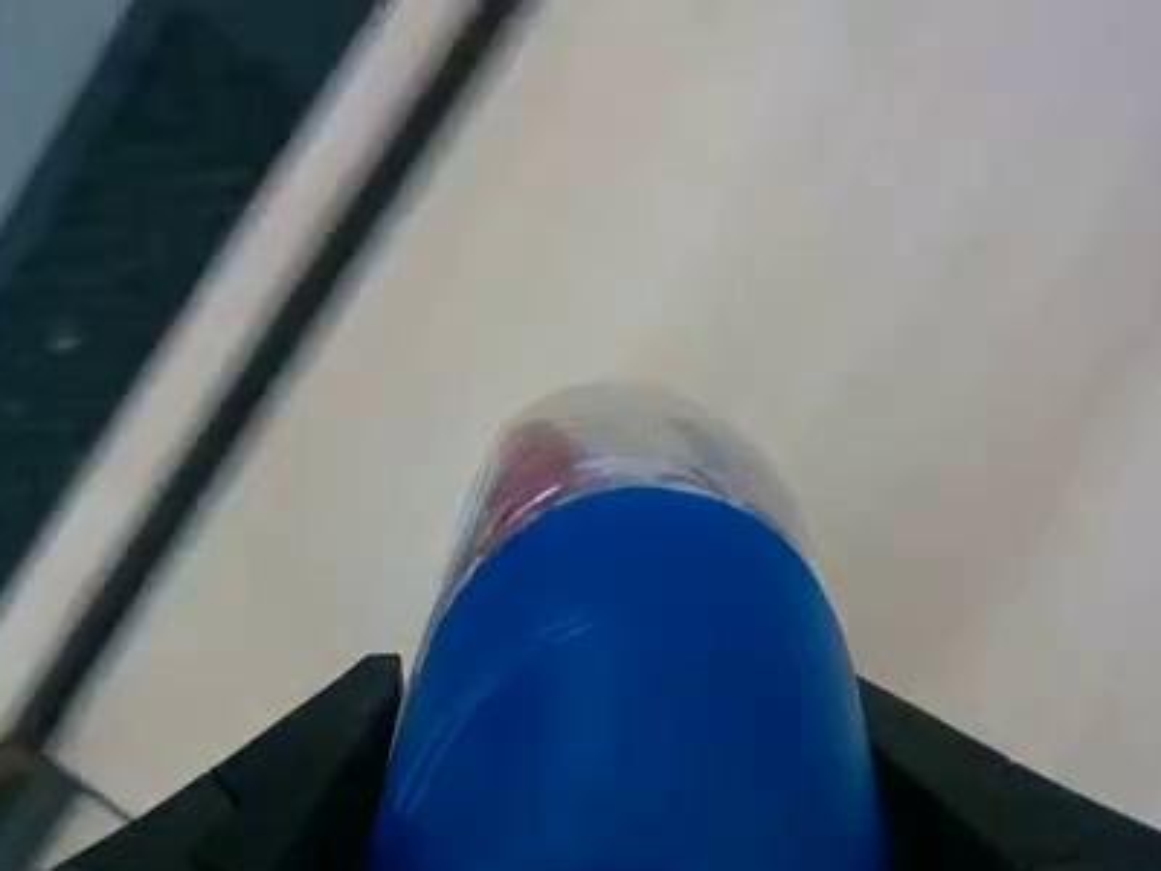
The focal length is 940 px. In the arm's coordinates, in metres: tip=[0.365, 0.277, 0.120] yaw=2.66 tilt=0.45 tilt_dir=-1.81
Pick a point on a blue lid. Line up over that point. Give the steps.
Blue lid: at (622, 759)
Going straight down, the gripper lands at: (572, 696)
Offset right in the picture ≈ 0.004 m
Offset up in the picture ≈ -0.001 m
Picture right, in the arm's axes = (cos(yaw), sin(yaw)) = (cos(2.66), sin(2.66)) = (-0.886, 0.463)
Picture up, in the arm's axes = (-sin(yaw), cos(yaw)) = (-0.463, -0.886)
Move = offset right × picture right + offset up × picture up = 0.004 × (-0.886, 0.463) + (-0.001) × (-0.463, -0.886) = (-0.003, 0.003) m
New position = tip + move = (0.365, 0.277) + (-0.003, 0.003) = (0.362, 0.280) m
Length of the move = √((-0.003)² + 0.003²) = 0.004 m
Lined up before moving (within 0.02 m)? 0.004 < 0.02, so yes
